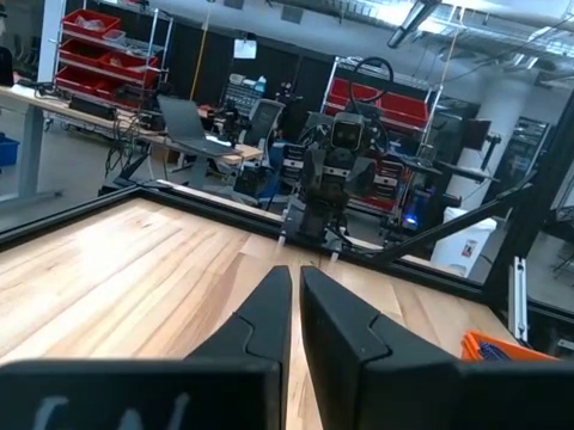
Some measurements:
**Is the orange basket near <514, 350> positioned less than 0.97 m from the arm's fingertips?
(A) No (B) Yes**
(B) Yes

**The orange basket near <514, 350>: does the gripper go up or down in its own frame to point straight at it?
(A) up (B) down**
(B) down

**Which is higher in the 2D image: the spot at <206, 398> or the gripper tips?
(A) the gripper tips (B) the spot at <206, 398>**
(A) the gripper tips

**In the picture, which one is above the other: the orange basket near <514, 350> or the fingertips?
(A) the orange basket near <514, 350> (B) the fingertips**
(B) the fingertips

